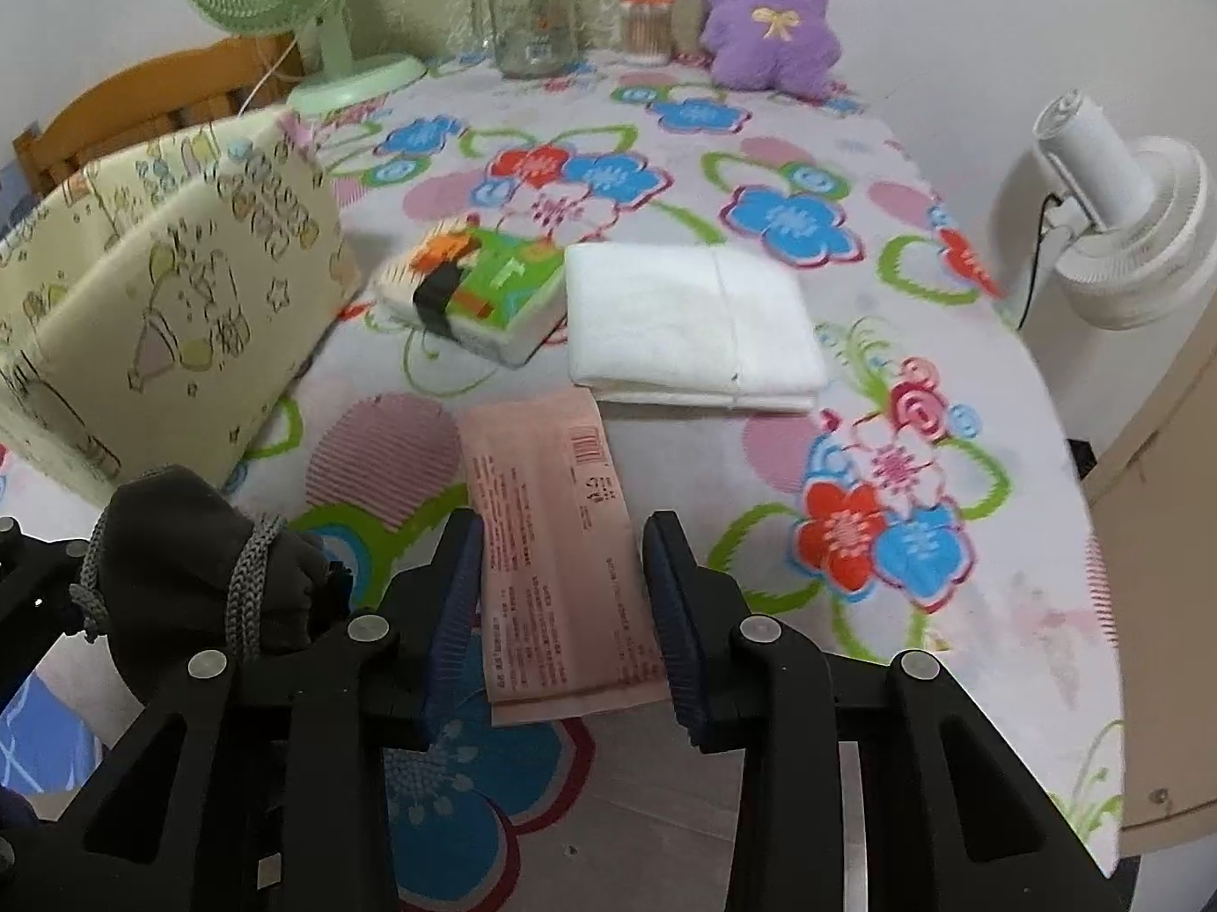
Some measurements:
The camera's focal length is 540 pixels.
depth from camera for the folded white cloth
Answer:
17.6 cm
